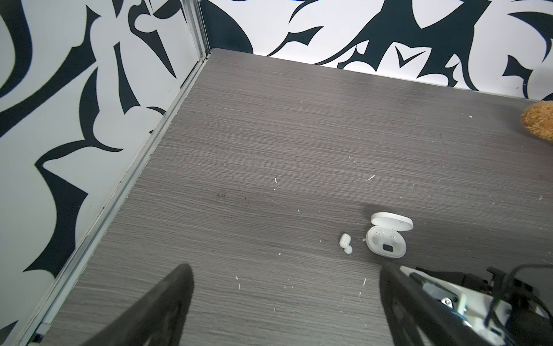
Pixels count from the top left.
Q1. How far must the end effector move forward until its tips are level with the white charging case at pixel column 384, row 240? Use a full sentence.
A1. Along the tool axis, the white charging case at pixel column 384, row 240 sits beyond the tool tip by 15.9 centimetres.

Q2. Relative to the gripper, how far over to the left or right is the white charging case at pixel column 384, row 240? Use a full sentence.
A2. Taken left-right from the claw, the white charging case at pixel column 384, row 240 is located 16.2 centimetres right.

